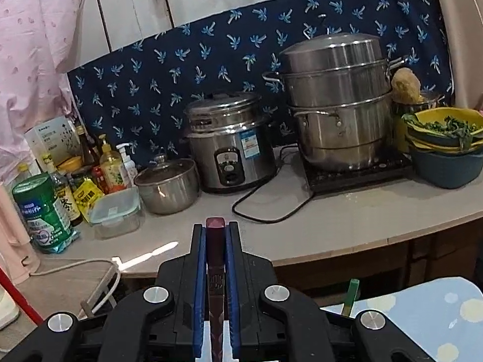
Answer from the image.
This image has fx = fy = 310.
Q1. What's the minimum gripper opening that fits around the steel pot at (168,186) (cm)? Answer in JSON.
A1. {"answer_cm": 18.0}

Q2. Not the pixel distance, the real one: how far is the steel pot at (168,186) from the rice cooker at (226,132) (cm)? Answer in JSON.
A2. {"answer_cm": 21.7}

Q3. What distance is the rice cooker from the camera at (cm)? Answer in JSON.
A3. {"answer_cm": 82.9}

